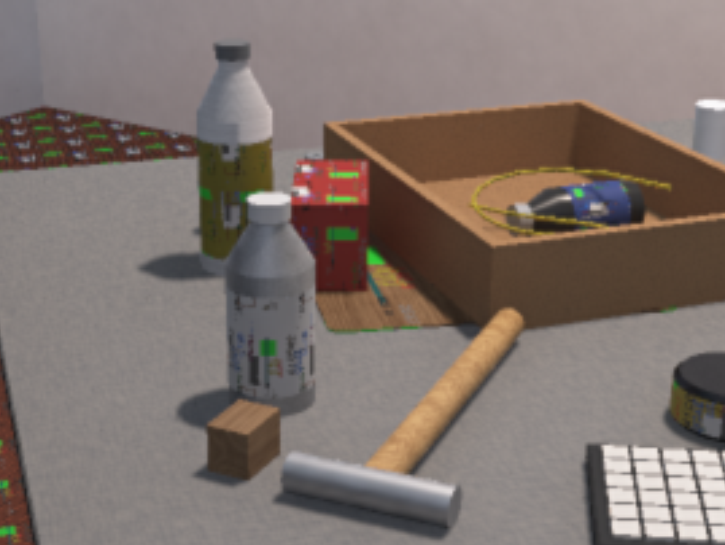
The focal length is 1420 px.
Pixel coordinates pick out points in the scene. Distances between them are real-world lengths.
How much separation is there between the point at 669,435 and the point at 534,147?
2.040 feet

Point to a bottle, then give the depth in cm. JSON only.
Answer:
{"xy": [270, 311], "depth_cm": 96.7}

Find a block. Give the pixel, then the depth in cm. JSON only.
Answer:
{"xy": [243, 441], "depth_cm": 90.1}

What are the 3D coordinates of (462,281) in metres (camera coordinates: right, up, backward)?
(0.082, -0.008, -1.175)

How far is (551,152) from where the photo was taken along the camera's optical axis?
1556 millimetres

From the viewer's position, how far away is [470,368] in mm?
1020

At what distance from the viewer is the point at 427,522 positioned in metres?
0.85

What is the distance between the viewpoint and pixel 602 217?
1315 millimetres

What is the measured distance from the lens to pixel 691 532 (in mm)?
824

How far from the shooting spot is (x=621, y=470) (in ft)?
2.93

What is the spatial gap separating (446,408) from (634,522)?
6.90 inches

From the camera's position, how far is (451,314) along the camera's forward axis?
1.17 m

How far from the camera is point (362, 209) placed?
46.92 inches

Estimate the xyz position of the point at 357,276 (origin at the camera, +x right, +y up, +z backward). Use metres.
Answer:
(-0.005, -0.004, -1.213)
